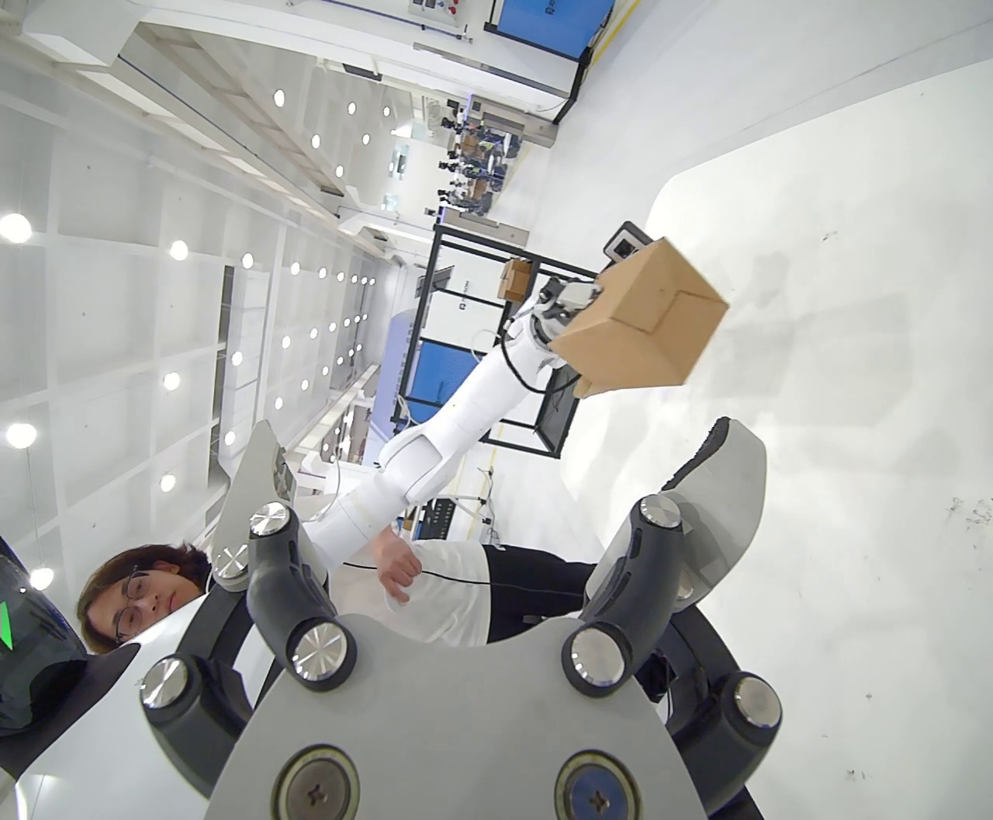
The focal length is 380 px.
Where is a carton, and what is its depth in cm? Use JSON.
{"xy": [644, 319], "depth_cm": 26.5}
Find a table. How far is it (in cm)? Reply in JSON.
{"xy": [852, 350], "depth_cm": 29.2}
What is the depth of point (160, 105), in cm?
261.4
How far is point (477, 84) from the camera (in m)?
3.52
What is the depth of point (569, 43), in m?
3.23
